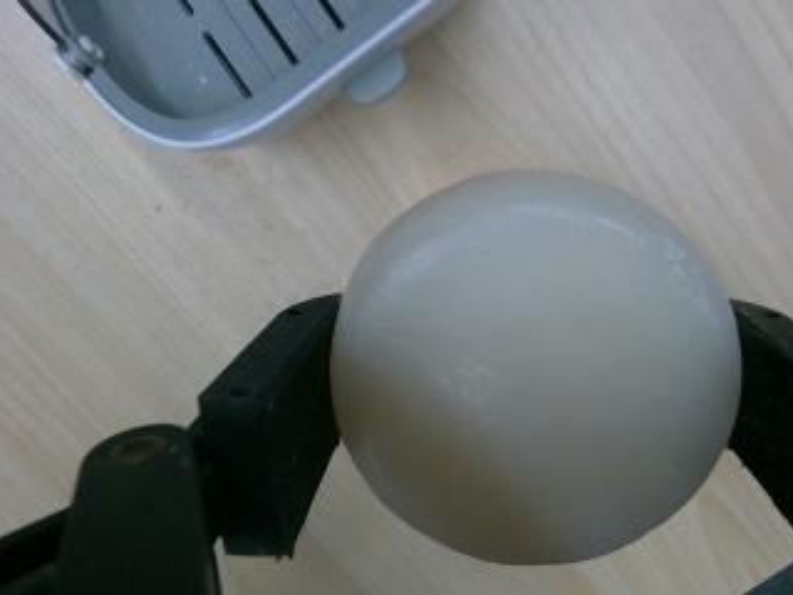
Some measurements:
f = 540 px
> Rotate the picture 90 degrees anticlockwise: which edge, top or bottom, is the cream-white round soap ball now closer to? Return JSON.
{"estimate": "top"}
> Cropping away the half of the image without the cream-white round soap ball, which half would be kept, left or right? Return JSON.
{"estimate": "right"}
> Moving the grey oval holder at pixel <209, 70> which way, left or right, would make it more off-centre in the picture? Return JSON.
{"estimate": "left"}
